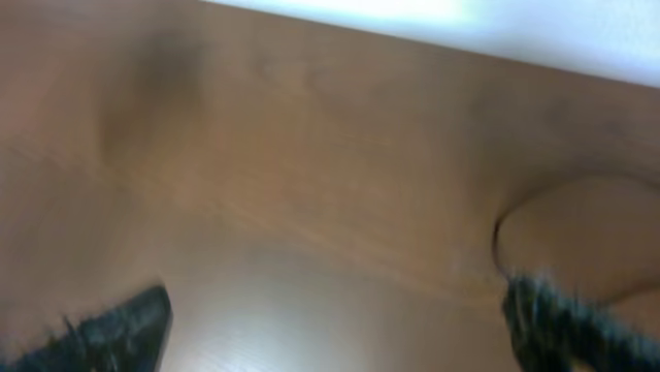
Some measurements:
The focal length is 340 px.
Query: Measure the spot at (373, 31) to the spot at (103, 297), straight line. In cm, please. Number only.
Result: 52.9
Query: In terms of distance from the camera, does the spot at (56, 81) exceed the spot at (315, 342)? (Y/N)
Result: Y
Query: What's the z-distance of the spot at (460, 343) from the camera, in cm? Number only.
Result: 37.7
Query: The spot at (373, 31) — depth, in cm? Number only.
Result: 49.2
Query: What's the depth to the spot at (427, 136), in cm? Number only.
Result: 44.2
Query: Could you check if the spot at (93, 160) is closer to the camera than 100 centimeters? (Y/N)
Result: Y
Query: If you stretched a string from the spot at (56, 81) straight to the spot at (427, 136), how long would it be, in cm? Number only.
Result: 59.8
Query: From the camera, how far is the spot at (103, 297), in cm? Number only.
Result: 44.5
